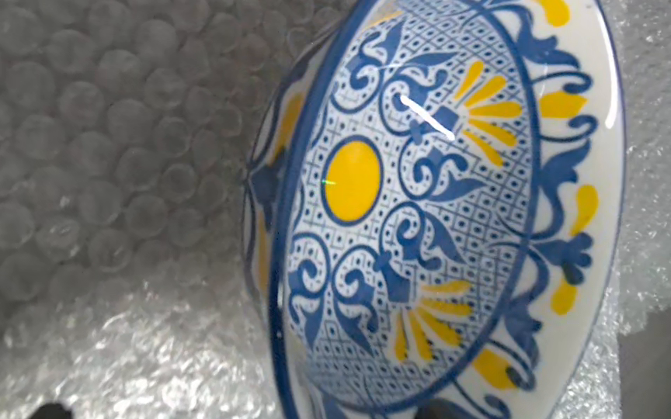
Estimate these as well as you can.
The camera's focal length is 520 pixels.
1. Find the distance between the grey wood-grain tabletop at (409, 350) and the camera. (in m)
grey wood-grain tabletop not visible
